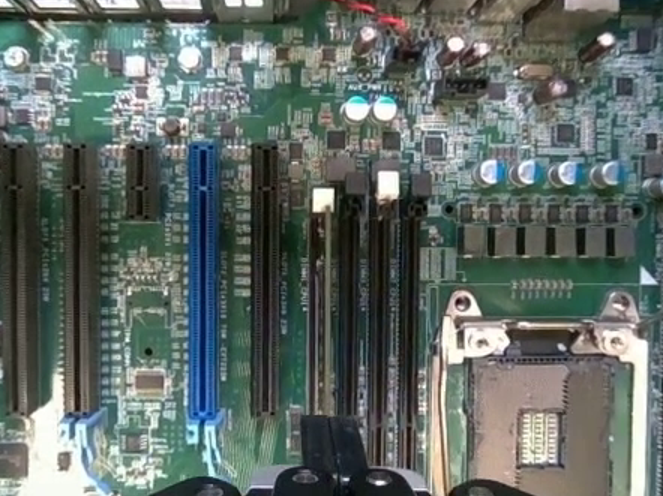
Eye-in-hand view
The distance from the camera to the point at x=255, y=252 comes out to 19.8 centimeters.
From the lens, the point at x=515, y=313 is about 20.9 centimeters away.
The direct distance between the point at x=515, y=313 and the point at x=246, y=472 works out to 10.7 centimeters.
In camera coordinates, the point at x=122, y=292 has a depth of 19.5 centimeters.
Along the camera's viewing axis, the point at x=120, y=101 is 19.4 centimeters out.
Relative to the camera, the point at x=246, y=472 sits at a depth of 20.0 centimeters.
